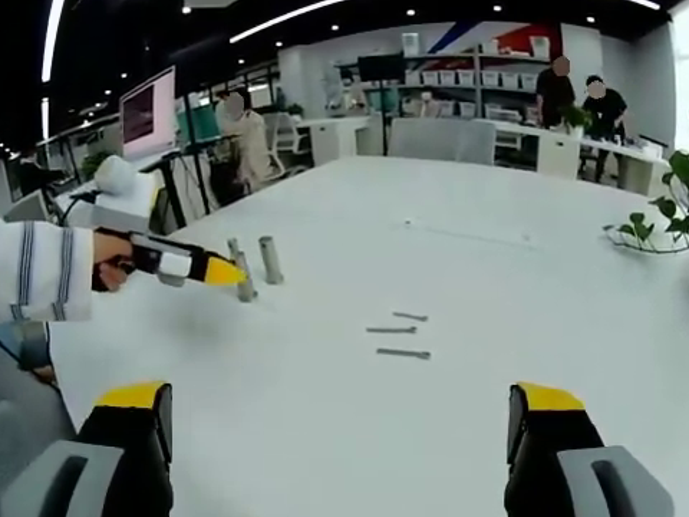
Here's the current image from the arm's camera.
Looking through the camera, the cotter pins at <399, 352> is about 0.283 m away.
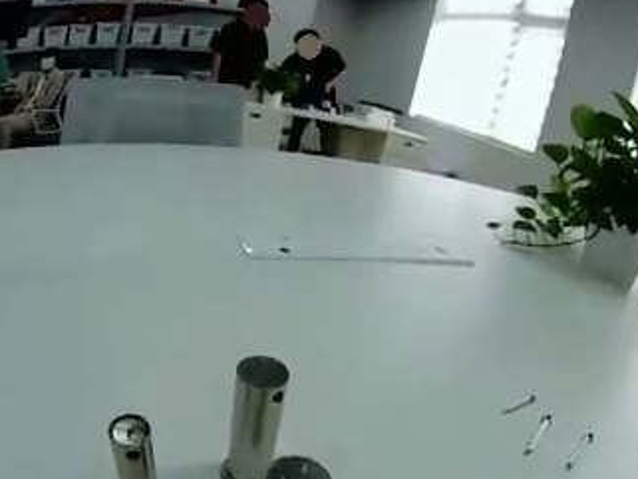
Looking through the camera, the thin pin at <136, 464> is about 0.104 m away.
